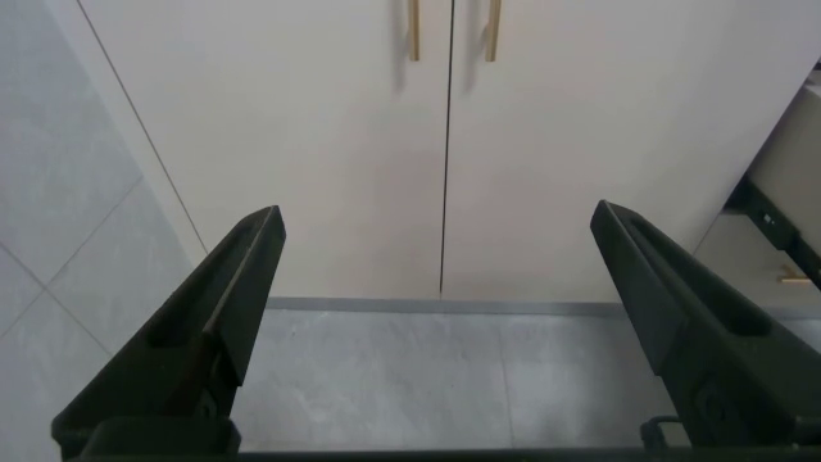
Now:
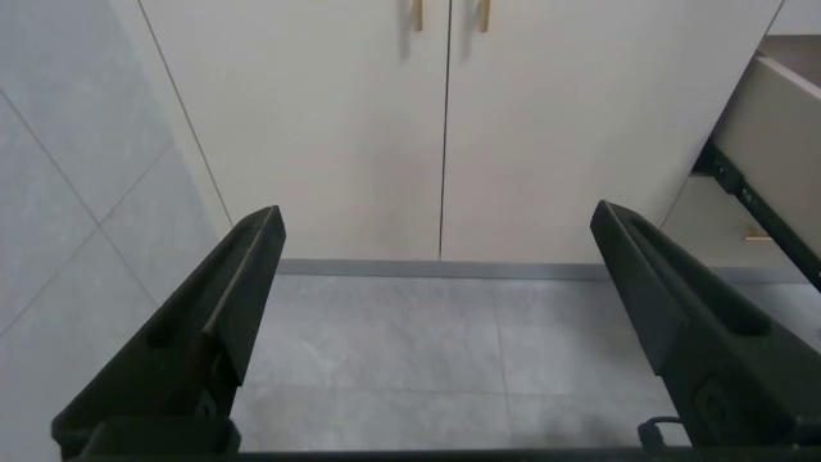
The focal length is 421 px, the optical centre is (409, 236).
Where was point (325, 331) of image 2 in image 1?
[315, 375]
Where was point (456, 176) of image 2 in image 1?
[458, 214]
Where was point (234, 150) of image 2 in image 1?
[209, 187]
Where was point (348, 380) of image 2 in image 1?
[340, 433]
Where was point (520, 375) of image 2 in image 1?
[529, 427]
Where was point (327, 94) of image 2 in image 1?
[312, 127]
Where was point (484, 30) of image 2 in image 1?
[491, 58]
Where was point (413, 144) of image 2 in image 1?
[410, 180]
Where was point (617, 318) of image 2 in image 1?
[634, 360]
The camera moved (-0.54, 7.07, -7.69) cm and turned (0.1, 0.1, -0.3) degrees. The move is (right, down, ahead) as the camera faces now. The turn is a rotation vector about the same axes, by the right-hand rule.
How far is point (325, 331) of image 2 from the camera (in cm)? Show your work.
Match in image 1: (315, 375)
Lens distortion: small
Without the rotation = (315, 375) rotated by (-0.1, -0.1, 0.3) degrees = (313, 375)
Parallax in y = 375 - 331 = 44 px
Pixels from centre = 375 - 236 = 139 px
Depth = (focal length * move down - pixels from centre * move ahead) / parallax = (421 * 7.07 - 139 * (-7.69)) / 44 = (2976.47 - (-1068.91)) / 44 = 4045.38 / 44 = 91.9 cm
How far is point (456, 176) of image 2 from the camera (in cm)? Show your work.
Match in image 1: (458, 214)
Lens distortion: small
Without the rotation = (458, 214) rotated by (-0.1, -0.1, 0.3) degrees = (457, 215)
Parallax in y = 215 - 176 = 39 px
Pixels from centre = 215 - 236 = -21 px
Depth = (focal length * move down - pixels from centre * move ahead) / parallax = (421 * 7.07 - (-21) * (-7.69)) / 39 = (2976.47 - 161.49) / 39 = 2814.98 / 39 = 72.2 cm
